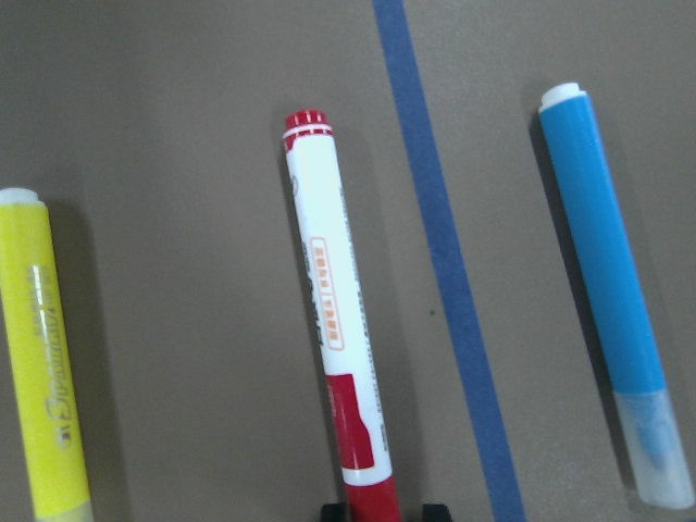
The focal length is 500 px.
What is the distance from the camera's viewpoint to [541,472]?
16.2 cm

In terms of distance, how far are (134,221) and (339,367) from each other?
0.082 m

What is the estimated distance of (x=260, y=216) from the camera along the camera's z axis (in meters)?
0.165

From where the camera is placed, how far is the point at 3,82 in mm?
165

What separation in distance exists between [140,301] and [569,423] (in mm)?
144

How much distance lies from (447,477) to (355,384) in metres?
0.047

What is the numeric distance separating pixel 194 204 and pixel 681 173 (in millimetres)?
162

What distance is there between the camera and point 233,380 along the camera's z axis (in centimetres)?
16.2

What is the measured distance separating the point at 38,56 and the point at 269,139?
81 millimetres

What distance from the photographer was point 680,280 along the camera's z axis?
16.6 cm

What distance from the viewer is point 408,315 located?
16.4 centimetres

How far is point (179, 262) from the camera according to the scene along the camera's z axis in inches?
6.44

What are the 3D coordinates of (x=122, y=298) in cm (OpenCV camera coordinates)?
(-7.3, 1.1, 16.2)

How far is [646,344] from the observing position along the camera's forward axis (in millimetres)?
153

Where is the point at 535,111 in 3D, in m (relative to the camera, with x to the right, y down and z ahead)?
(0.062, -0.051, 0.168)

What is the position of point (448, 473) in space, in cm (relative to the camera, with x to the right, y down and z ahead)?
(3.2, 6.8, 16.2)

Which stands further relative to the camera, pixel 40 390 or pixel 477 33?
pixel 477 33

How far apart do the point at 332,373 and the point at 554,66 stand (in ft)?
0.409

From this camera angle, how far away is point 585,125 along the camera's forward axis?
0.155 m
